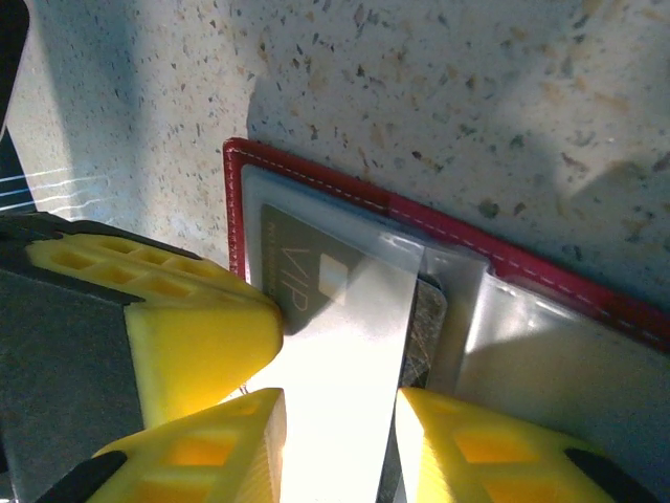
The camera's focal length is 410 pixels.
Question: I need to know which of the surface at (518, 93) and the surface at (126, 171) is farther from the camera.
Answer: The surface at (126, 171)

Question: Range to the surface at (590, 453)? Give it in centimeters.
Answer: ~6.2 centimetres

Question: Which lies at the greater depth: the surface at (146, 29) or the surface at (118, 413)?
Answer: The surface at (146, 29)

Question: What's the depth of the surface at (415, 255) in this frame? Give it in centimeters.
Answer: ~7.8 centimetres

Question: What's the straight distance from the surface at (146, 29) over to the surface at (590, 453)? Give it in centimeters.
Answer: ~17.1 centimetres

